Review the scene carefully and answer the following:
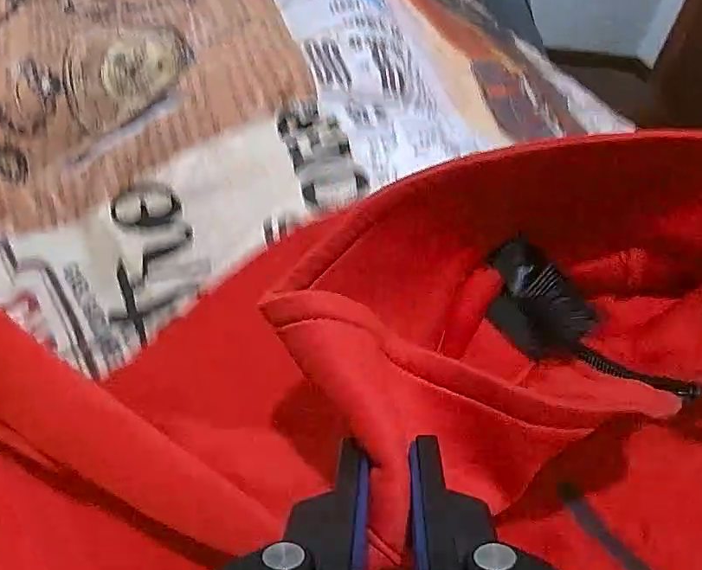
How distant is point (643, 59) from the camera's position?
6.091ft

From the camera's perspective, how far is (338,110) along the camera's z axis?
358 millimetres

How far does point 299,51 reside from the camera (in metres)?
0.392

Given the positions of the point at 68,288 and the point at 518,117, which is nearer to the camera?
the point at 68,288

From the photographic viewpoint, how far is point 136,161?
370mm

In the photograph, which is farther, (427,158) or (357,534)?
(427,158)

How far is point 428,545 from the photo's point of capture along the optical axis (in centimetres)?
7.4

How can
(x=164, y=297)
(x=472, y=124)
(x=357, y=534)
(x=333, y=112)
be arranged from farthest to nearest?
(x=472, y=124), (x=333, y=112), (x=164, y=297), (x=357, y=534)

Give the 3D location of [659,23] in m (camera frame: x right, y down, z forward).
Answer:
(1.232, -1.105, 1.719)

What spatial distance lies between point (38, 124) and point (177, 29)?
160mm

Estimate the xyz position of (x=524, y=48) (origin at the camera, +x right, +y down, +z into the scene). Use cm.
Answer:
(21.2, -30.1, 59.3)

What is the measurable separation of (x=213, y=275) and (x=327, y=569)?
250 mm

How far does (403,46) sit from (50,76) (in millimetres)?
303

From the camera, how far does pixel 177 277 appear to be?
322 mm

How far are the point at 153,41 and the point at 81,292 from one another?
23.7 cm

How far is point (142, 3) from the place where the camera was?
17.26 inches

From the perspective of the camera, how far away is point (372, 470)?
99 mm
